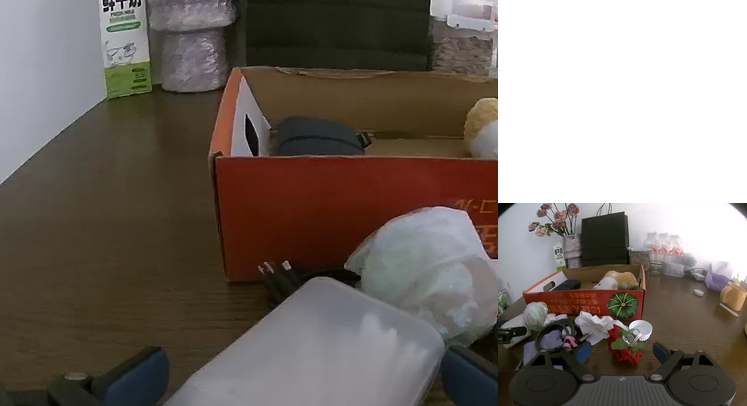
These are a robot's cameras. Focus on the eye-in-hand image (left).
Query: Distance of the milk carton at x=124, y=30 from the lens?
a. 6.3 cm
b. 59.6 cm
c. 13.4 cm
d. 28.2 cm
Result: b. 59.6 cm
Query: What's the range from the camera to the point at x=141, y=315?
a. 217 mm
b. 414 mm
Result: a. 217 mm
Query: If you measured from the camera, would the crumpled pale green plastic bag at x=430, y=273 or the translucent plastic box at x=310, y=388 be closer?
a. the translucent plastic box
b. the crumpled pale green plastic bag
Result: a. the translucent plastic box
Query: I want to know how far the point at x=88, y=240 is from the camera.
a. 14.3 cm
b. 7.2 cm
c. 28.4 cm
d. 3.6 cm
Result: c. 28.4 cm
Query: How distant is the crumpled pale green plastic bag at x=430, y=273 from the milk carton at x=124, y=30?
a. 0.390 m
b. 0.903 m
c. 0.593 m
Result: c. 0.593 m
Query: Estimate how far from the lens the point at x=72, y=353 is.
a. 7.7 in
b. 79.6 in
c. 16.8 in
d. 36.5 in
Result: a. 7.7 in
